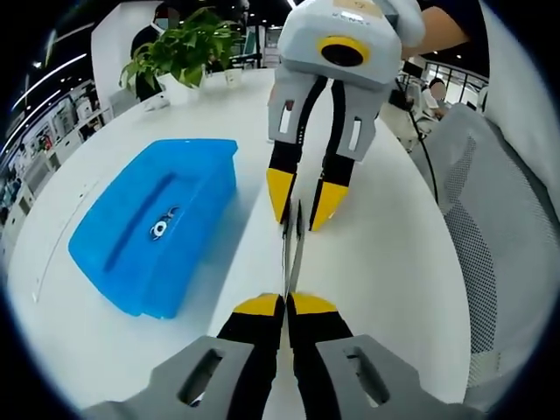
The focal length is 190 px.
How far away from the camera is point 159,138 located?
0.991 feet

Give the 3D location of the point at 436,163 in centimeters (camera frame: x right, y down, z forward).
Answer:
(26.9, -8.5, 23.3)

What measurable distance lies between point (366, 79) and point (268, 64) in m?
6.887

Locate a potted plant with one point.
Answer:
(179, 53)

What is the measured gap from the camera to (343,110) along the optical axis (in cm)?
11.7

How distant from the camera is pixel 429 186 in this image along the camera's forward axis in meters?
0.244

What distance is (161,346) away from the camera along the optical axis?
3.40 inches

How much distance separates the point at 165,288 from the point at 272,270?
8.0 centimetres

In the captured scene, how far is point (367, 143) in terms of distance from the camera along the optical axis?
0.399ft

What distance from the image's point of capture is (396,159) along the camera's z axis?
0.870ft

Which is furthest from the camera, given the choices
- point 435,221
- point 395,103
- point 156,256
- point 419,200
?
point 395,103

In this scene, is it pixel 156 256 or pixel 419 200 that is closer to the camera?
pixel 156 256

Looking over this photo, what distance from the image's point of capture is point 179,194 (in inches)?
7.42

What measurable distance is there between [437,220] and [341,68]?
21.4cm

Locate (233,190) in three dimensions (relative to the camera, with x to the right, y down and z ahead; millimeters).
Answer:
(-53, -23, 193)

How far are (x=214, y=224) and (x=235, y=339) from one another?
0.387 ft

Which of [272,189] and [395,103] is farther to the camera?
[395,103]

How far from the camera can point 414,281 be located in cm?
12.9
